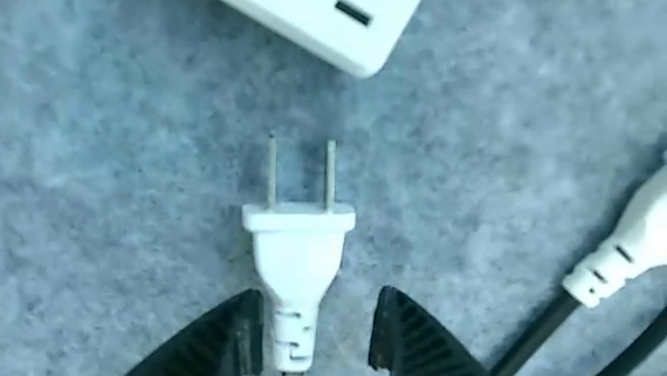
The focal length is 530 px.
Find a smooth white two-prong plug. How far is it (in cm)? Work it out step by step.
Pixel: (298, 236)
Edge pixels: (252, 239), (340, 266)
Apparent size = √((340 - 252)² + (266 - 239)²) = 92 px
Real size ≈ 1.9 cm
Depth = focal length · real size / apparent size = 530 · 1.9 / 92 = 10.9 cm
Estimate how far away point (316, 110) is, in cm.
11.3
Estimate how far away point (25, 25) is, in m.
0.11
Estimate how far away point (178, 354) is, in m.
0.10
